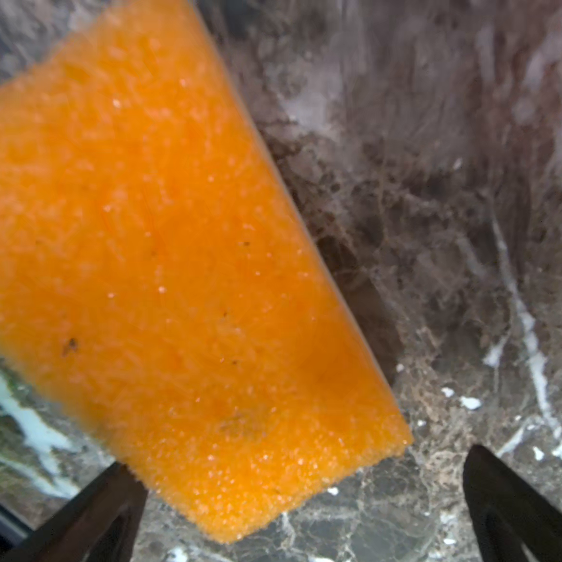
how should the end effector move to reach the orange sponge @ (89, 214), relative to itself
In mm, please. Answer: 39 left, then 70 up, then 2 back
